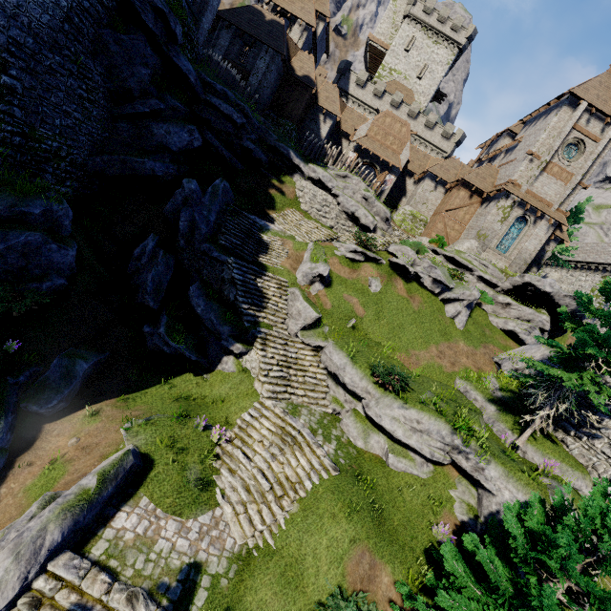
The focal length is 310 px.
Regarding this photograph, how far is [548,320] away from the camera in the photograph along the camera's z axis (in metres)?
25.1

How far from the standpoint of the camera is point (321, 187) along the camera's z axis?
27484 millimetres

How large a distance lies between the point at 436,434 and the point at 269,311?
9.76 metres

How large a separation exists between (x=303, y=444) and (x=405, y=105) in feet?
168

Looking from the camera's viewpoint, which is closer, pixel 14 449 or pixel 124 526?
pixel 124 526

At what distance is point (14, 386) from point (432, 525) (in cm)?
1533

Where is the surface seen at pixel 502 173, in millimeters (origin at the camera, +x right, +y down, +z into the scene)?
(20116, -13492, 31172)

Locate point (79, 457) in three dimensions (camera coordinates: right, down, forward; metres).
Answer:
(-7.32, 4.94, 9.91)

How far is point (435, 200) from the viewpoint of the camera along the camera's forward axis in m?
34.6

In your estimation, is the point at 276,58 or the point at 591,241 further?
the point at 591,241

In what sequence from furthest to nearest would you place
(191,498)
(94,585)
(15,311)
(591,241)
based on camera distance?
(591,241), (15,311), (191,498), (94,585)

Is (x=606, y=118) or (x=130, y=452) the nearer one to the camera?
(x=130, y=452)

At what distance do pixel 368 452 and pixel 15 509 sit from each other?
11.8m

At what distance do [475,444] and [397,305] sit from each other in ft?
35.5

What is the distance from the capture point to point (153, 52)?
17.2 m

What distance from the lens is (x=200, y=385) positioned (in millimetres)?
14133

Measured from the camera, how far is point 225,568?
27.6 ft

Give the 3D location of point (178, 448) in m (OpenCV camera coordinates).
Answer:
(-4.43, 4.96, 10.62)

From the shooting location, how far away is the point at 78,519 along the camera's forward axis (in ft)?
23.6

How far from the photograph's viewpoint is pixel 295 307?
17.4m

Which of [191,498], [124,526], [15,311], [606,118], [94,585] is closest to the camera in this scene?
[94,585]

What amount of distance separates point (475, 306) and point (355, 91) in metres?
38.5

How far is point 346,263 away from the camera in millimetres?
21938
